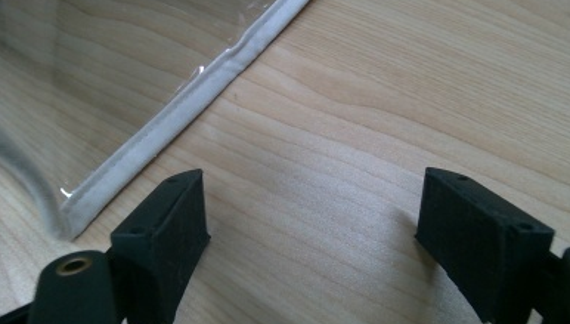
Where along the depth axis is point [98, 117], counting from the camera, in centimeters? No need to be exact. 14 cm
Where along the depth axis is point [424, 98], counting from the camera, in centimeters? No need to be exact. 14 cm
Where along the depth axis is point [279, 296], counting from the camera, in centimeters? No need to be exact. 11 cm
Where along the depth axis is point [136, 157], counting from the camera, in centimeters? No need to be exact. 13 cm
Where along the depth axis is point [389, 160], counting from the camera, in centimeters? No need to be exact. 13 cm
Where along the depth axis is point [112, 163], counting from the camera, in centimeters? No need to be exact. 13 cm
